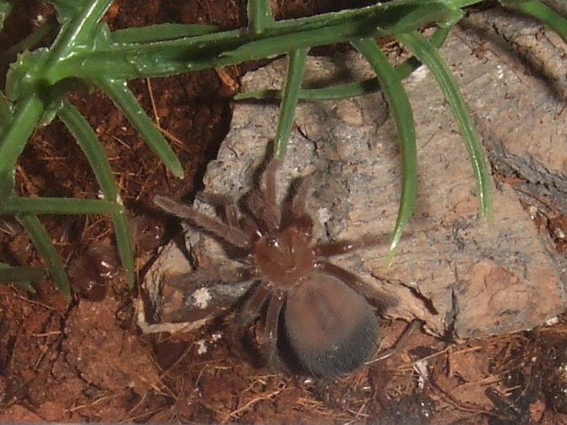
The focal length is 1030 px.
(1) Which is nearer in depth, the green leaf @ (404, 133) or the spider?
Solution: the green leaf
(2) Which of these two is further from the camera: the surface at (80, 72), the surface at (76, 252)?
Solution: the surface at (76, 252)
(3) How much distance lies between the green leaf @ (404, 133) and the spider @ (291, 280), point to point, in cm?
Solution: about 7.0 centimetres
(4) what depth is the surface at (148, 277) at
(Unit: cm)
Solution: about 17.1 centimetres
